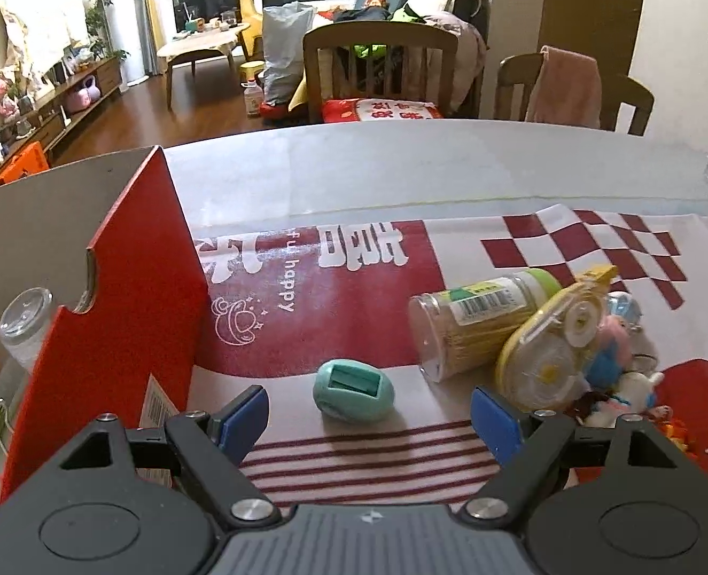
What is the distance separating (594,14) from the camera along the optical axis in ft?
4.970

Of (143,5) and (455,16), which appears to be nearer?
(455,16)

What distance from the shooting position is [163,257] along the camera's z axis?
187 millimetres

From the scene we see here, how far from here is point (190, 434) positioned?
0.093m

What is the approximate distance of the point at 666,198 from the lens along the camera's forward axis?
35.5 cm

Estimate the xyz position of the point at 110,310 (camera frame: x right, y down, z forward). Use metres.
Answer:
(-0.093, 0.008, 0.133)

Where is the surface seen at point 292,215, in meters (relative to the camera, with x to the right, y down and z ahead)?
(-0.050, -0.059, 0.321)

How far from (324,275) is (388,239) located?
58mm

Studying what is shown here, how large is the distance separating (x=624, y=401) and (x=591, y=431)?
11.3cm

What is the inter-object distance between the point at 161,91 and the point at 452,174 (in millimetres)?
3881

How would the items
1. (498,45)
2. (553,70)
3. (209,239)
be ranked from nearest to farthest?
(209,239) → (553,70) → (498,45)

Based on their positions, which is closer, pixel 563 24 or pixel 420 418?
pixel 420 418

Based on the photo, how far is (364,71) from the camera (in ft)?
5.038

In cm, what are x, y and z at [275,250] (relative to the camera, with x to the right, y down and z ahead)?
(-5.7, -2.7, 28.8)

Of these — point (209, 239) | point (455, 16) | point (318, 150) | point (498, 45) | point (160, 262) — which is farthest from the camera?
point (498, 45)

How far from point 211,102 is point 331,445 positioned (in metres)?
3.196

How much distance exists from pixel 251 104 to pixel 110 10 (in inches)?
102.71

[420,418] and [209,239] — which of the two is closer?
[420,418]

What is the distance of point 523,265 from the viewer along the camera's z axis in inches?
10.73

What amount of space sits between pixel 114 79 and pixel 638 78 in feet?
13.897

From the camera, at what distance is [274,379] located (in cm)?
21.2

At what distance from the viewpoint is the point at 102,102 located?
3153 millimetres

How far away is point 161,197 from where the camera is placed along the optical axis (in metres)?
0.186
